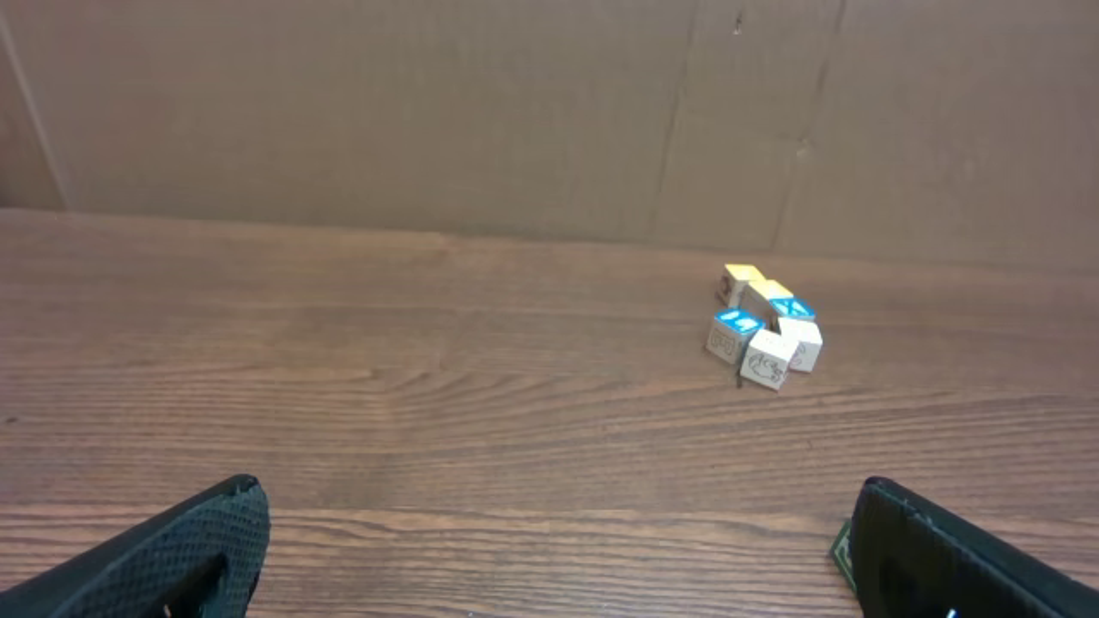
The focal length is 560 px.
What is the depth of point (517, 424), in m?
0.354
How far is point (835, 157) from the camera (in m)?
0.598
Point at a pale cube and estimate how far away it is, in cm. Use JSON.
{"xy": [773, 349], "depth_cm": 40.4}
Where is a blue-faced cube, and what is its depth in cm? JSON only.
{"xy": [734, 327], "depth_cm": 42.7}
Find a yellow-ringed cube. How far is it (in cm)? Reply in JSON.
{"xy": [742, 273], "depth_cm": 50.8}
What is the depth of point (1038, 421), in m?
0.403
